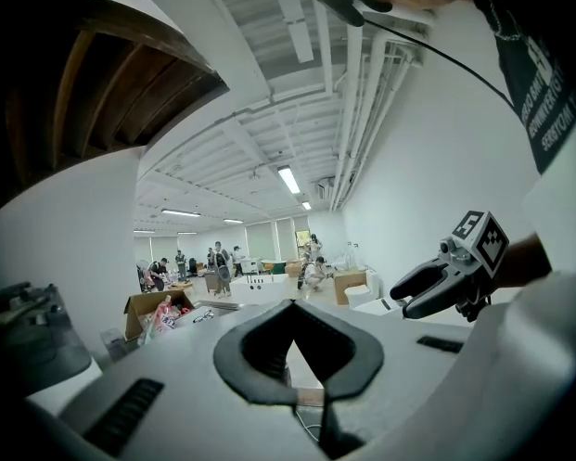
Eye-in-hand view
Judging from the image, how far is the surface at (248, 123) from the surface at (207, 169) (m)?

around 1.26 metres

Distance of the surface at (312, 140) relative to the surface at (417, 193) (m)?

around 1.59 metres

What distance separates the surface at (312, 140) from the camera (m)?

around 1.88 metres

